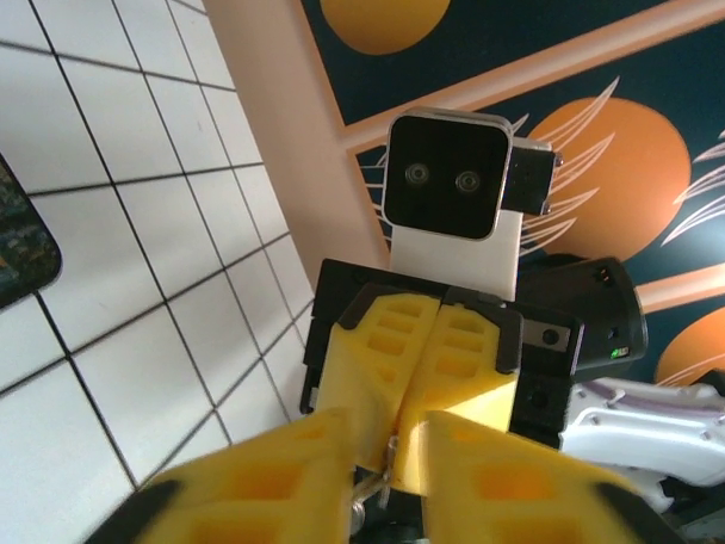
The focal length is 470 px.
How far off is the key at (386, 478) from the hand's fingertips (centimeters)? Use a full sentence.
The key at (386, 478) is located 1.4cm from the end effector's fingertips.
